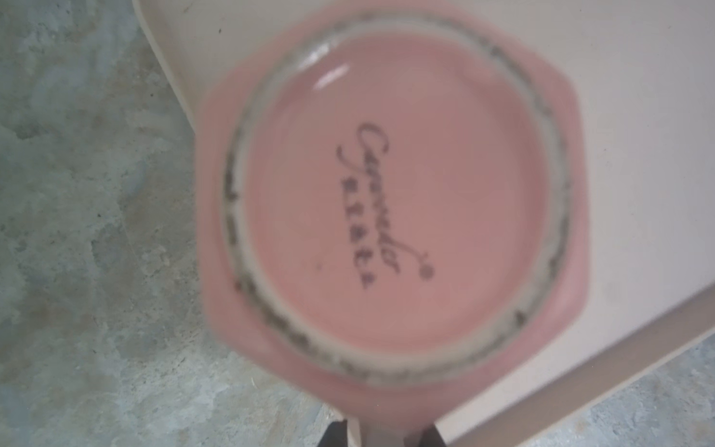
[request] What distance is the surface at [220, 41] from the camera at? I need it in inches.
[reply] It's roughly 6.5 in from the lens.
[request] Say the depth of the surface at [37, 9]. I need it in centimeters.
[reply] Somewhere near 17.3 cm.
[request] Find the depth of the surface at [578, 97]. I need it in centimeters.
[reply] The camera is 15.0 cm from the surface at [578, 97].
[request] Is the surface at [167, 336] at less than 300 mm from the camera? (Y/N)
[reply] Y.
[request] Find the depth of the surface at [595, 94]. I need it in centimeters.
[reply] Its depth is about 15.0 cm.
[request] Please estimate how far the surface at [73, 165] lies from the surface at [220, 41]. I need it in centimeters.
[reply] 8.8 cm or so.
